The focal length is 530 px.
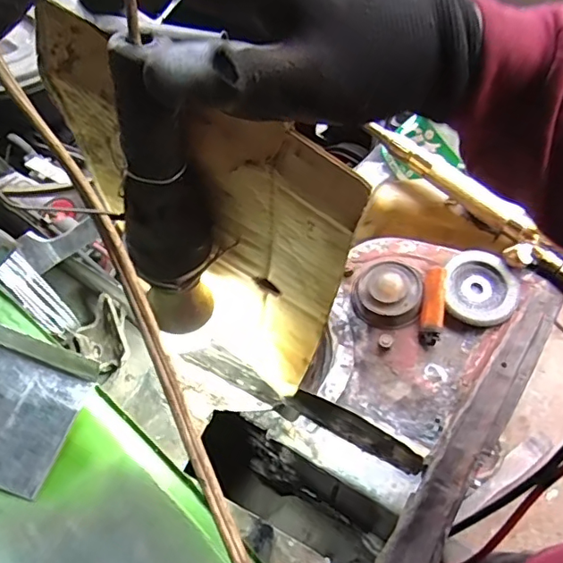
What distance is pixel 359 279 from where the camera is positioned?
0.579 meters

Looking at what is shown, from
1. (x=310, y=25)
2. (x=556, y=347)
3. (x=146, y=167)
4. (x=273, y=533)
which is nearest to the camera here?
(x=310, y=25)

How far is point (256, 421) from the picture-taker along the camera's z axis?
0.551 metres

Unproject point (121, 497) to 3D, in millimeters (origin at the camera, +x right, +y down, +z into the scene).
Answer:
(-120, 162, 399)

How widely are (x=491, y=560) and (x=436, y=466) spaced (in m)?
0.482

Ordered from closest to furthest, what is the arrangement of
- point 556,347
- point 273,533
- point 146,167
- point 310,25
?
point 310,25
point 146,167
point 273,533
point 556,347

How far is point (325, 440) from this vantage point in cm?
53.1

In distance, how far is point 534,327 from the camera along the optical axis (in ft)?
1.769

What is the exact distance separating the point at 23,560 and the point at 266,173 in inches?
12.81

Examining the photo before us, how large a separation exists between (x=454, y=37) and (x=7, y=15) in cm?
18.8

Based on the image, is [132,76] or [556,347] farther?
[556,347]

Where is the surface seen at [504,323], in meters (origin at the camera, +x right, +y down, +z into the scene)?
(0.227, 0.042, 0.539)

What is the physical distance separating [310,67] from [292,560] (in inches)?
18.23

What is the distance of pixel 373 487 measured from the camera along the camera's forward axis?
51.0 centimetres

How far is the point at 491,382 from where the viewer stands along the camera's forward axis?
496 mm

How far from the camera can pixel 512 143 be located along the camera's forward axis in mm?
266

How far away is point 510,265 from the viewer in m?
0.562

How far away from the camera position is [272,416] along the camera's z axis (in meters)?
0.548

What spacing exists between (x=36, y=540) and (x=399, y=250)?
44.0cm

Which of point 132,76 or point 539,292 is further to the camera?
point 539,292

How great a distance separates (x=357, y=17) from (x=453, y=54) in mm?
47

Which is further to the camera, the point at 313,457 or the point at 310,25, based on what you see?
the point at 313,457

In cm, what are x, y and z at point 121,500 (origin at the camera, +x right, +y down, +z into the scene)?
(-12.0, 16.5, 39.8)
